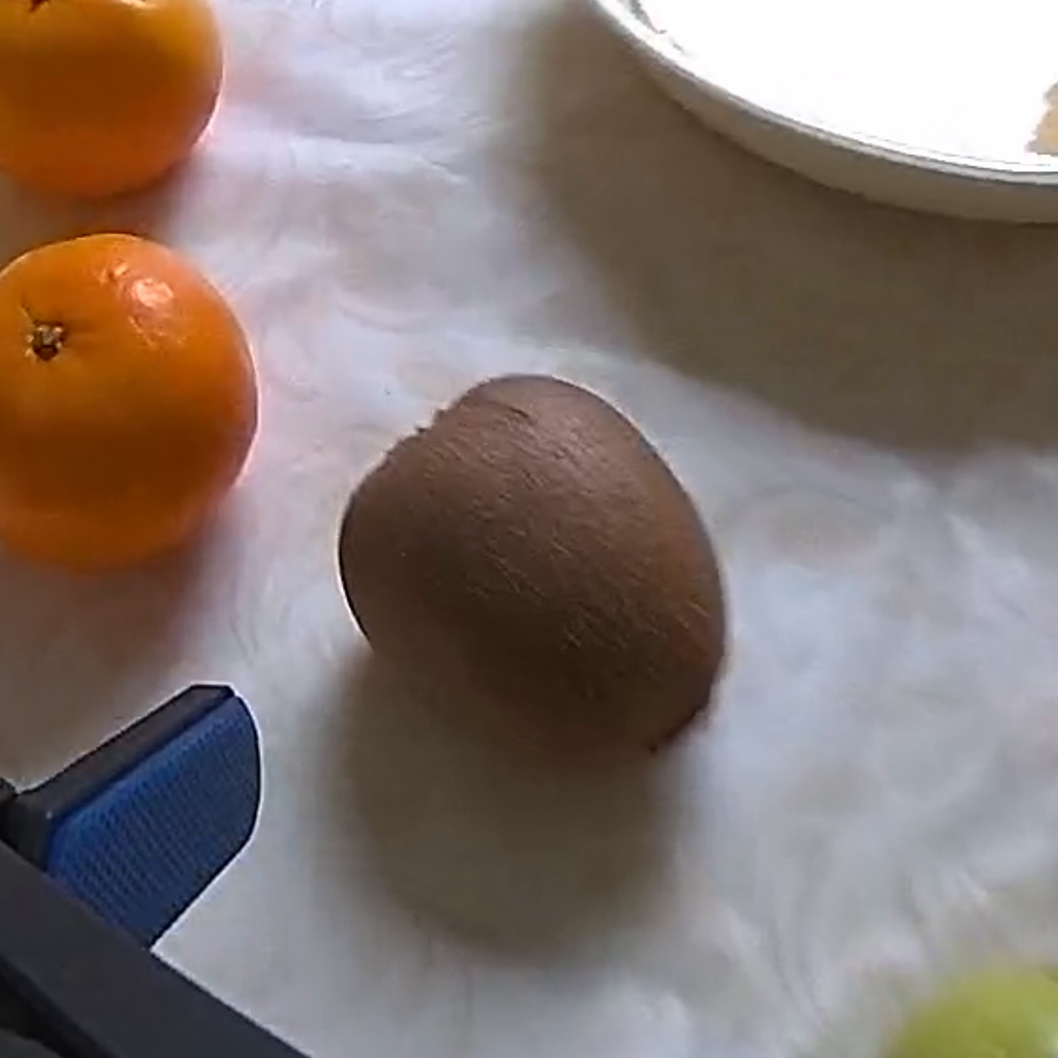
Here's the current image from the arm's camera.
Operator: Which is horizontally closer to the image's left edge, the small orange at (91, 404) or the kiwi?
A: the kiwi
B: the small orange
Robot: B
Operator: For a person facing the camera, which one is on their left, the small orange at (91, 404) or the kiwi?
A: the kiwi
B: the small orange
Robot: A
